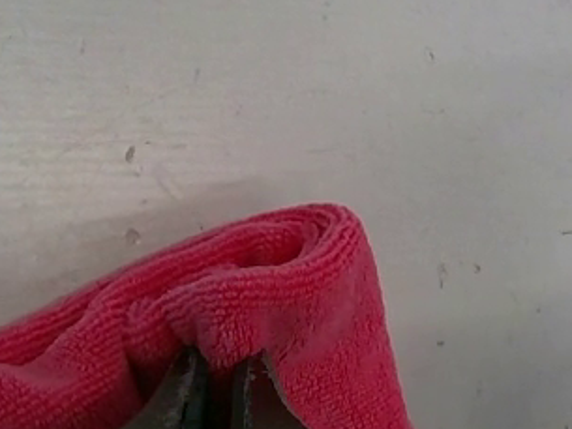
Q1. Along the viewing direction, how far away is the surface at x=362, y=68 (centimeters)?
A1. ~20.6 centimeters.

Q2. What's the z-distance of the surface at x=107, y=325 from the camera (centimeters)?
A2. ~14.1 centimeters.

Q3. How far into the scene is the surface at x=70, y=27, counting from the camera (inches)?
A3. ~6.3 inches.

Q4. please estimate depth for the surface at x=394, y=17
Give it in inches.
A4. ~8.4 inches.

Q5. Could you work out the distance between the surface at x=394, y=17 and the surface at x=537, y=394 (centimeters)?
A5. ~12.8 centimeters.

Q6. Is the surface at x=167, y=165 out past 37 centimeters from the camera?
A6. No.

